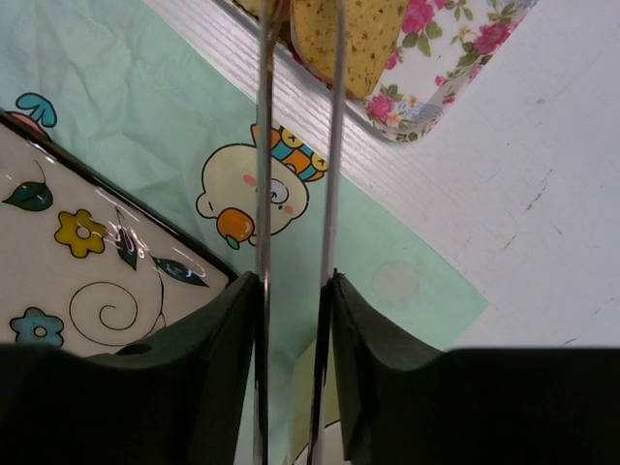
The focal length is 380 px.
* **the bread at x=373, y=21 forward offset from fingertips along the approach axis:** 0.141 m
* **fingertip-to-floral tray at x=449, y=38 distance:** 0.199 m
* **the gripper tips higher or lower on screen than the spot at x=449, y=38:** lower
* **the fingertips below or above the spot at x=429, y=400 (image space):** above
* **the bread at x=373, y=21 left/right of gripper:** right
